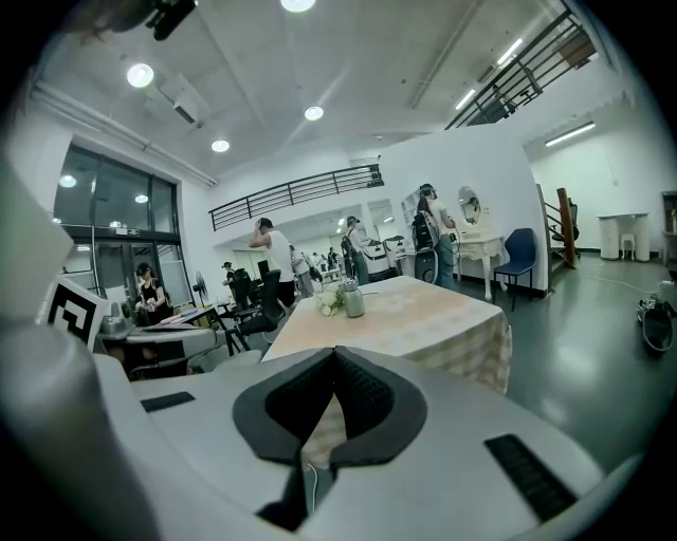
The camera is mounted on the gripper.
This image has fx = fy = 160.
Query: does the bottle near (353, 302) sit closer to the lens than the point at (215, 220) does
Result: yes
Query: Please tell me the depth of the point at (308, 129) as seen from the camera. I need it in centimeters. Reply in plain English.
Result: From the lens, the point at (308, 129) is about 424.8 cm away.
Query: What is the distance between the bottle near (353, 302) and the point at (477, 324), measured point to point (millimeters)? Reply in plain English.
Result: The real-world distance between the bottle near (353, 302) and the point at (477, 324) is approximately 393 mm.
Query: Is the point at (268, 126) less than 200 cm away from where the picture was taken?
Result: no
